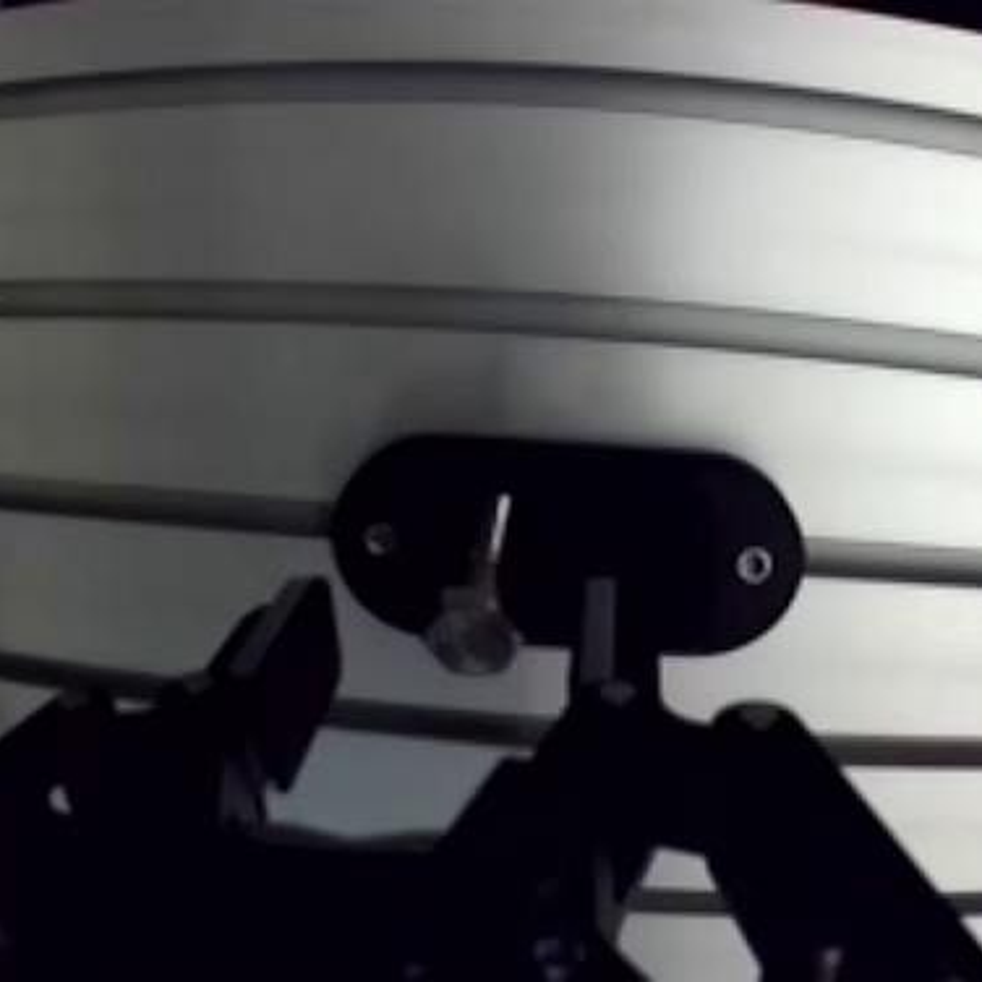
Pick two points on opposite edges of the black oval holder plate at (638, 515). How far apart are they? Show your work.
Actual span ~ 10.4 cm
Edge pixels: (332, 529), (803, 560)
Span in pixels = sqrt((803 - 332)**2 + (560 - 529)**2) = 472 px
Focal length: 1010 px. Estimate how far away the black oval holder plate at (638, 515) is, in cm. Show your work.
Distance = focal length * actual span / span in pixels = 1010 * 10.4 / 472 = 22.3 cm
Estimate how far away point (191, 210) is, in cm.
20.4
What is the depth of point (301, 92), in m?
0.202
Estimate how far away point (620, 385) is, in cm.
21.7
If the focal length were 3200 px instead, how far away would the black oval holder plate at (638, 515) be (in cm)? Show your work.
Distance = focal length * actual span / span in pixels = 3200 * 10.4 / 472 = 70.5 cm
